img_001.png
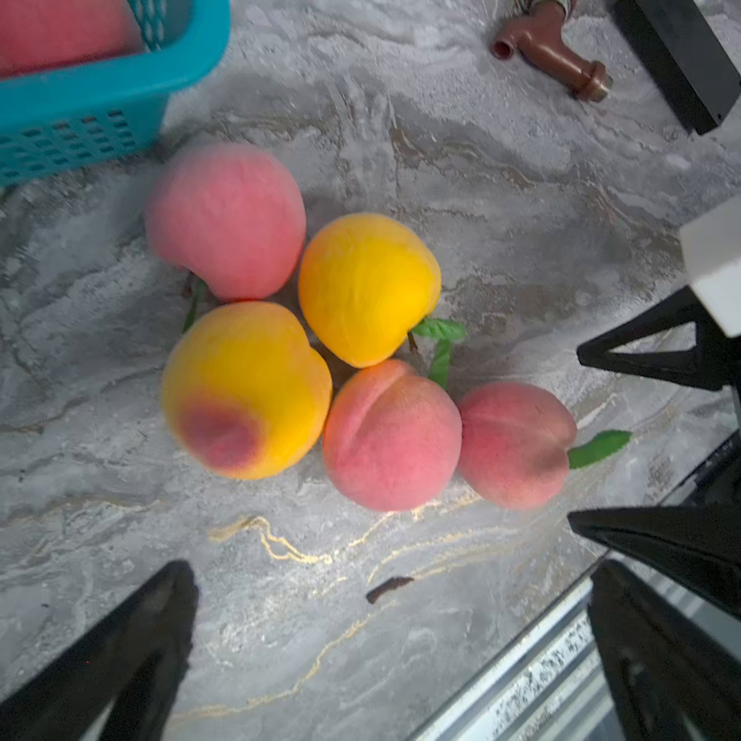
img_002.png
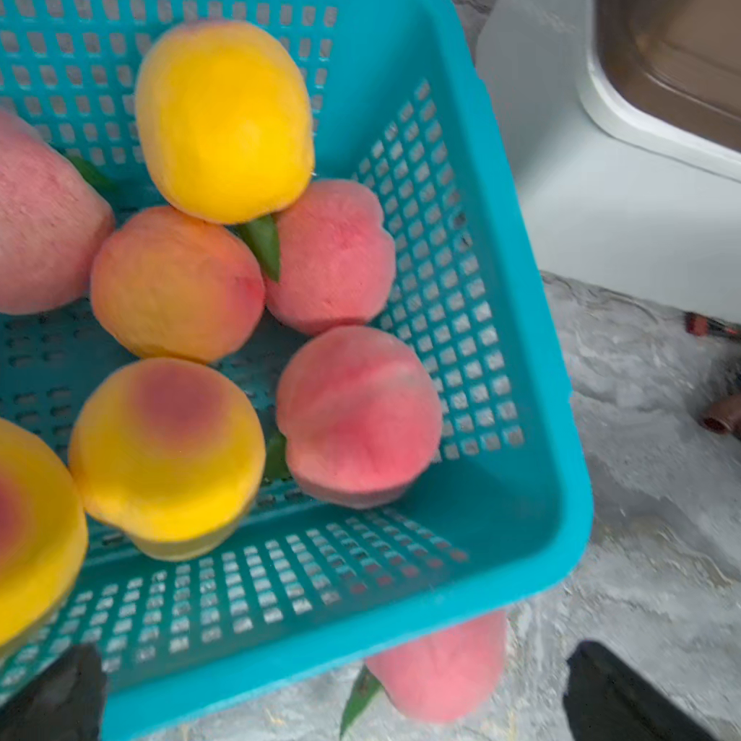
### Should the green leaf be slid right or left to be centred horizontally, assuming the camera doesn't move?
Right

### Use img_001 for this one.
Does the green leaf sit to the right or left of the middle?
Right

